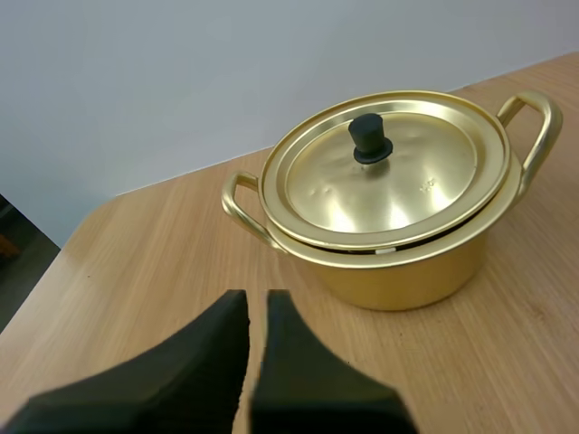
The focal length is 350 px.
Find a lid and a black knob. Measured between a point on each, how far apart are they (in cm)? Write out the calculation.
Lid: at (383, 171), depth ≈ 22.6 cm
Black knob: at (366, 128), depth ≈ 22.5 cm
Difference in the image plane ≈ 2.9 cm
Depth difference = 22.6 − 22.5 = 0.1 cm
Total distance = √(difference in the image plane² + depth difference²) = √(2.9² + 0.1²) = 2.9 cm
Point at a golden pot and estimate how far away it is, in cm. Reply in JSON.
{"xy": [389, 223], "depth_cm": 19.7}
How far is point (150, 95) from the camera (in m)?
0.436
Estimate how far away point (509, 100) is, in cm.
22.4
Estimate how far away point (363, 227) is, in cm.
20.2
